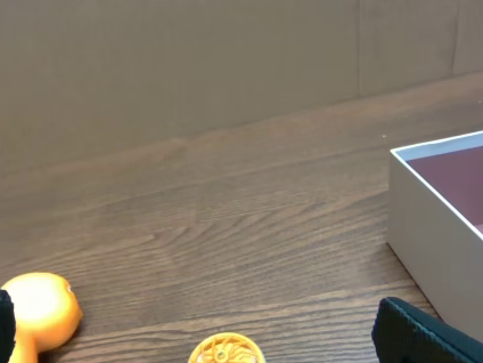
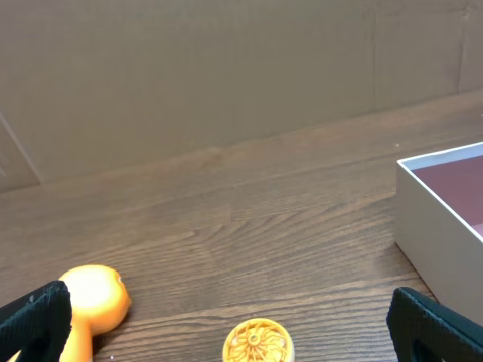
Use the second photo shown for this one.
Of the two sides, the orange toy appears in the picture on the left.
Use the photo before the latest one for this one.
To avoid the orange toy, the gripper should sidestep right.
